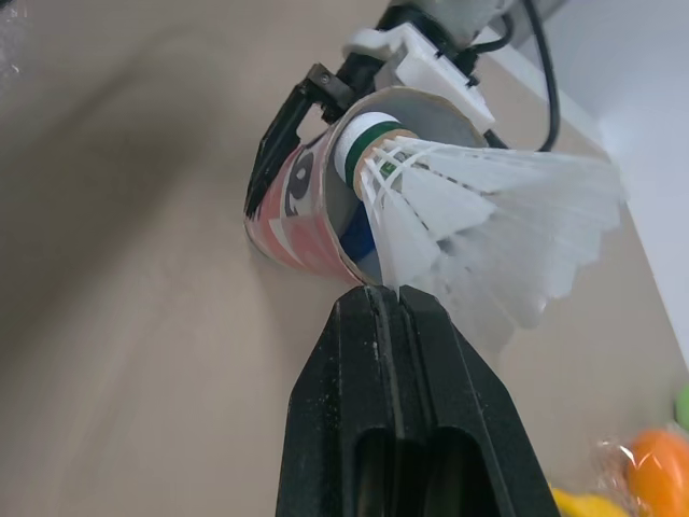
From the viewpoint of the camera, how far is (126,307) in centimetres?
19.1

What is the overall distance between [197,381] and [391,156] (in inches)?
5.50

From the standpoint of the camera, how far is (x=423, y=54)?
0.19 m

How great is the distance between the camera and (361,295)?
0.08 metres

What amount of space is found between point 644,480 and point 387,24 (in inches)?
15.64

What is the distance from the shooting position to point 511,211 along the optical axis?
0.376 ft

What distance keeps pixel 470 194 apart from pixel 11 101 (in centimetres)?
22.1

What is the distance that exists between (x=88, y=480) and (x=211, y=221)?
0.13 meters

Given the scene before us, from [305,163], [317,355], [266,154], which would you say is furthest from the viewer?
[266,154]

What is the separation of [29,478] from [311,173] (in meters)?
0.15

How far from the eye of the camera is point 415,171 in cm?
12.1

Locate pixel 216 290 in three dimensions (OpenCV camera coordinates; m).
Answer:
(-0.068, 0.016, 0.220)

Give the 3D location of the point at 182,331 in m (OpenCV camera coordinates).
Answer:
(-0.079, 0.034, 0.201)

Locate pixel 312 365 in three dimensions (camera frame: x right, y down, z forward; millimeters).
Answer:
(-5, 17, 67)

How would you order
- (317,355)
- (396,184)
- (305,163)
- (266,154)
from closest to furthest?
1. (317,355)
2. (396,184)
3. (305,163)
4. (266,154)

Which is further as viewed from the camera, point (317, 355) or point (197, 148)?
point (197, 148)

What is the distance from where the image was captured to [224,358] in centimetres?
20.8

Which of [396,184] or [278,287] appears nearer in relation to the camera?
[396,184]

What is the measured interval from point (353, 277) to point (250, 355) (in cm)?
10.4

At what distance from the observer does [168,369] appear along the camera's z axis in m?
0.19

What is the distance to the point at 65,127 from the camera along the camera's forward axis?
0.21m

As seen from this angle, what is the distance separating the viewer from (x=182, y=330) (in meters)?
0.20

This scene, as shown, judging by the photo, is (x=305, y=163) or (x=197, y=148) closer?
(x=305, y=163)
